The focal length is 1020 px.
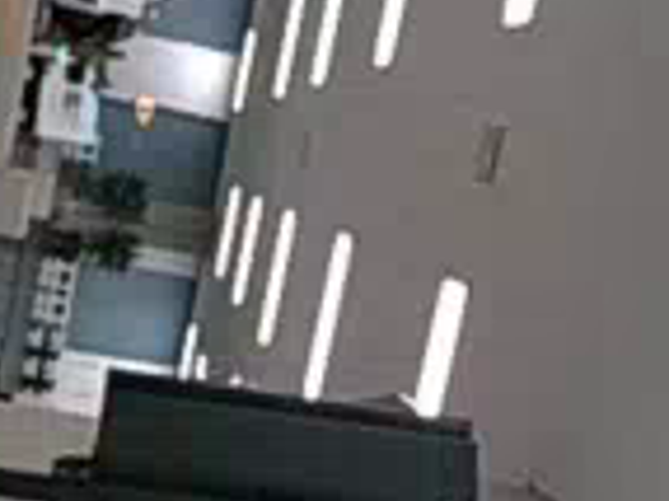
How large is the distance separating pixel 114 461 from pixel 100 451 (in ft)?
0.093

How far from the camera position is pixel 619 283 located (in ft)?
10.109

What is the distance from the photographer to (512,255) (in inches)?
154.19

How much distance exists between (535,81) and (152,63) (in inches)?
291.78

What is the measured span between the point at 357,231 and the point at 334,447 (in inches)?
175.44

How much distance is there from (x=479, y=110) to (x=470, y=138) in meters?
0.129

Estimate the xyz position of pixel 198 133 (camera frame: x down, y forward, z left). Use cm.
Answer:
(-125.7, 1101.5, 148.0)

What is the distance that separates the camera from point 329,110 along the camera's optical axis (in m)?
7.659

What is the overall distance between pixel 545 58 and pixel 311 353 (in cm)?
324.1

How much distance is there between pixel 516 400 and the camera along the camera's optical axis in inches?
141.45

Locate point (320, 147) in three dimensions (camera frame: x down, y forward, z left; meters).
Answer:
(-0.767, 7.699, 0.116)

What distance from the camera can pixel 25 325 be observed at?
10076 millimetres

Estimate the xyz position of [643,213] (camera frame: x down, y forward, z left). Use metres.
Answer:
(-0.107, 3.049, -0.908)

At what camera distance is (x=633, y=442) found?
282.7cm

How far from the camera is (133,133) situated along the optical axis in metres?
10.875

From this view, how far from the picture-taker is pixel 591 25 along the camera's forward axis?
11.915ft

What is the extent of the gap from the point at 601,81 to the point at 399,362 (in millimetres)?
1921

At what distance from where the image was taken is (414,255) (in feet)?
16.580
